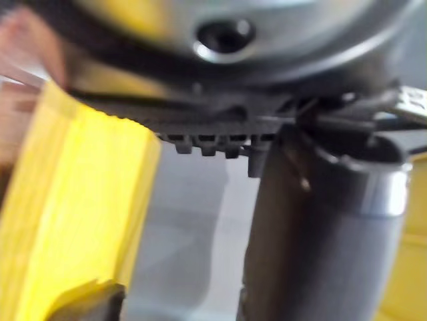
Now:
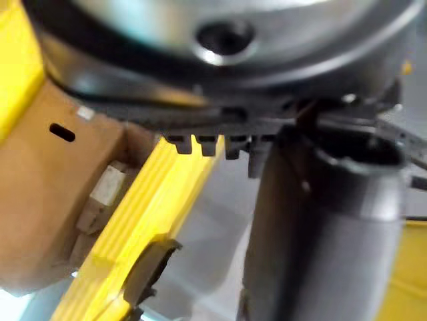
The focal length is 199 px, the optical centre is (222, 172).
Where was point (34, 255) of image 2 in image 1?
out of view
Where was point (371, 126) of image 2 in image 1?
on the gripper
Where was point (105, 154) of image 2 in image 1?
out of view
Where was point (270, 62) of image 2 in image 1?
moved
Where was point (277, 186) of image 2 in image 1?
on the gripper
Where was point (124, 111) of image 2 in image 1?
on the gripper
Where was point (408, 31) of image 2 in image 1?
on the gripper
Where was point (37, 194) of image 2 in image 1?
out of view
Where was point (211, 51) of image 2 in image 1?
moved
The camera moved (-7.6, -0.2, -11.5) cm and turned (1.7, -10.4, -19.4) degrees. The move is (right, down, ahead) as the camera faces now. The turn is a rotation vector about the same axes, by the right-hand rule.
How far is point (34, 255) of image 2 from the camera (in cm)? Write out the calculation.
In image 1: out of view, so can't triangulate
Estimated depth ≈ 47.7 cm
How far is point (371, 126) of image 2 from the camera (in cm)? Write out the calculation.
In image 1: it moves with the camera, so can't triangulate
Estimated depth ≈ 4.8 cm
